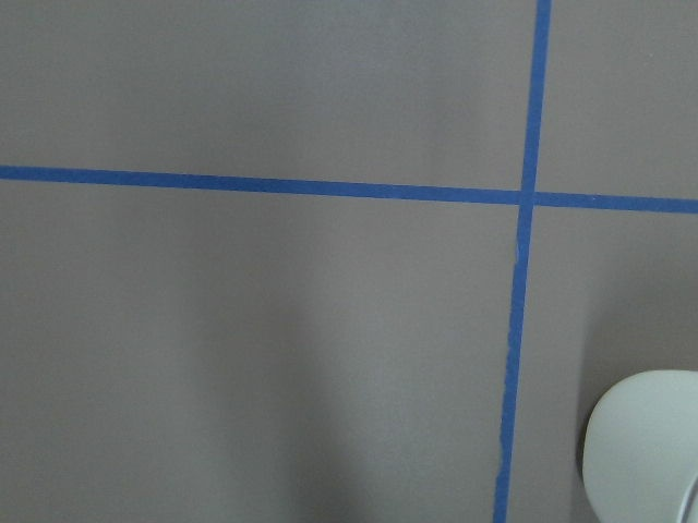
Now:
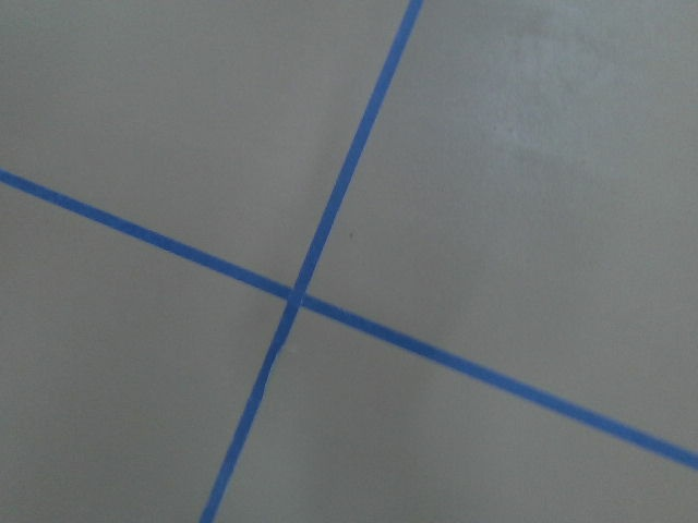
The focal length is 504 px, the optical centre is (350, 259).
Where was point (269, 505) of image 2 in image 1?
[20, 370]
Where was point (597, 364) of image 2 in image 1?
[264, 137]
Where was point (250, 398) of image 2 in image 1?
out of view
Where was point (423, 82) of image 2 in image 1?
out of view
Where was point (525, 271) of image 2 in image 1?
[172, 70]
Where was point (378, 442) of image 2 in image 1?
[96, 279]
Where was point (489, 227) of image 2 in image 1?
[124, 37]
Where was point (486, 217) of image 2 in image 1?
[119, 27]
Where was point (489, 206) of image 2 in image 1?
[117, 15]
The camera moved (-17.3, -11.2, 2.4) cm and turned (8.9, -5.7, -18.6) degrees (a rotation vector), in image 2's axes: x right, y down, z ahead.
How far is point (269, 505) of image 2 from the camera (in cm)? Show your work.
Same point in image 1: (20, 370)
Lens distortion: small
Corrected for the turn = (20, 370) rotated by (-8.9, 5.7, 18.6) degrees = (49, 343)
Shift in x = 49 - 269 = -220 px
Pixels from centre = 49 - 350 = -301 px
Depth = (focal length * move right - pixels from centre * move ahead) / shift = (504 * (-17.3) - (-301) * 2.4) / (-220) = (-8719.2 - (-722.4)) / (-220) = -7996.8 / (-220) = 36.3 cm
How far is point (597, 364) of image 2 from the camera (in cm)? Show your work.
Same point in image 1: (264, 137)
Lens distortion: small
Corrected for the turn = (264, 137) rotated by (-8.9, 5.7, 18.6) degrees = (345, 205)
Shift in x = 345 - 597 = -252 px
Pixels from centre = 345 - 350 = -5 px
Depth = (focal length * move right - pixels from centre * move ahead) / shift = (504 * (-17.3) - (-5) * 2.4) / (-252) = (-8719.2 - (-12)) / (-252) = -8707.2 / (-252) = 34.6 cm
